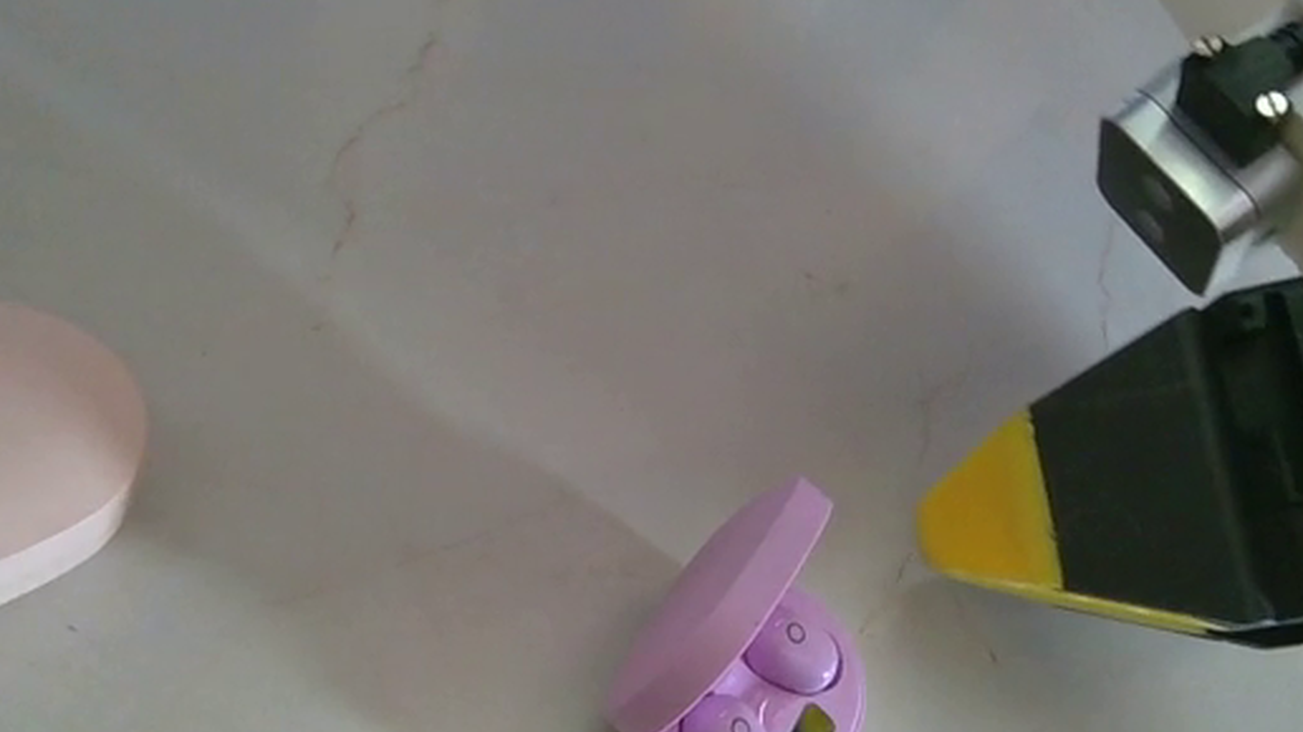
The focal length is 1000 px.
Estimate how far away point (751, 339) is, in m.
0.264
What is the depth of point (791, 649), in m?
0.196
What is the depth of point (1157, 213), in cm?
22.9
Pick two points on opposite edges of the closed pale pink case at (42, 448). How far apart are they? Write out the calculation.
True size ≈ 4.0 cm
Endpoints: (42, 314), (42, 584)
Size in pixels = 584 - 314 = 270 px
